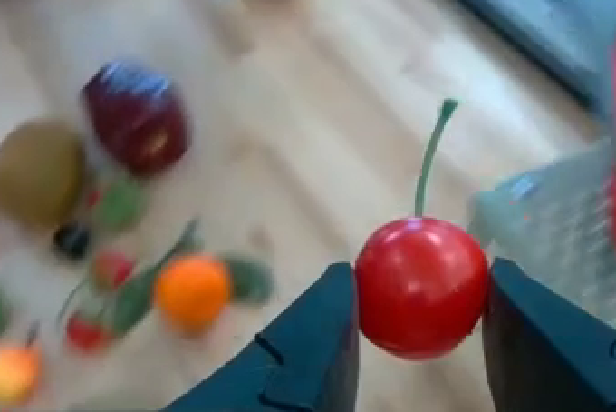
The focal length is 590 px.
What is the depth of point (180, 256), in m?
0.393
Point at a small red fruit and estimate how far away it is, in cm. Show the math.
Pixel: (86, 334)
Edges: (67, 325), (106, 345)
Apparent size = sqrt((106 - 67)^2 + (345 - 325)^2) = 44 px
Real size: about 2.5 cm
Distance from the camera = focal length * real size / apparent size = 590 * 2.5 / 44 = 33.5 cm
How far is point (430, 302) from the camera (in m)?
0.097
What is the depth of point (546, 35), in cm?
51.8
